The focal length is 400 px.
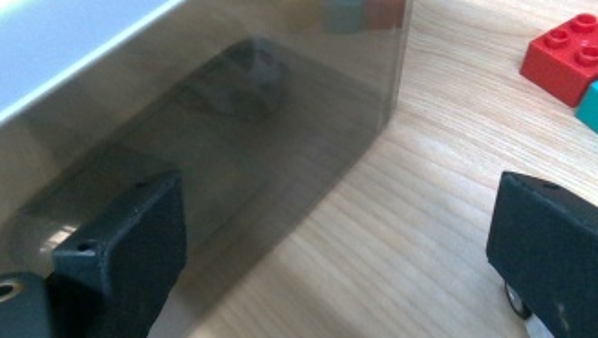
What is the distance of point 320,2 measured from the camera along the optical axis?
0.340 ft

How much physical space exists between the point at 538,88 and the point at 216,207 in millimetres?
167

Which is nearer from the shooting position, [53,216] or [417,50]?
[53,216]

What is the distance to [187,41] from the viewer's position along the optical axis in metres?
0.081

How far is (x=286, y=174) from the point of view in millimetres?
142

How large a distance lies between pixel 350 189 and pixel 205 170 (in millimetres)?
88

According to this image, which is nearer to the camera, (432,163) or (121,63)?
(121,63)

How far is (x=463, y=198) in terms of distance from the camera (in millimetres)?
165

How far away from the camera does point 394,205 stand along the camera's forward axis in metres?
0.168

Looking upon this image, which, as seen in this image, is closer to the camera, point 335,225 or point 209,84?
point 209,84

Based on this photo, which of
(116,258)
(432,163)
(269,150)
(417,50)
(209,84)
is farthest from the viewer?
(417,50)

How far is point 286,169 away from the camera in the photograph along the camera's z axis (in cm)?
13.9

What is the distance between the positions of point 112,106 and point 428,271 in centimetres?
12.3

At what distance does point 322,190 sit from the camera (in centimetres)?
17.3

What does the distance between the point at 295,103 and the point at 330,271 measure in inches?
2.80

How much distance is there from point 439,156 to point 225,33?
124 millimetres

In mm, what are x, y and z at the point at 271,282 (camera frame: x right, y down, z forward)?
(-11, 45, 157)

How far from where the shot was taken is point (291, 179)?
0.485 feet

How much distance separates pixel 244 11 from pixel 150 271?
0.058 meters

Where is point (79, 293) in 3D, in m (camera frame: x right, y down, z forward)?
(-0.034, 0.019, 0.061)

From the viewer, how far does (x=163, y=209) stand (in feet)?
0.261

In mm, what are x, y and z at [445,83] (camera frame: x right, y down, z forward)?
(75, -44, 205)

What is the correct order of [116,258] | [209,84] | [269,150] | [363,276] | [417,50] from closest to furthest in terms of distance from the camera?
[116,258] → [209,84] → [269,150] → [363,276] → [417,50]
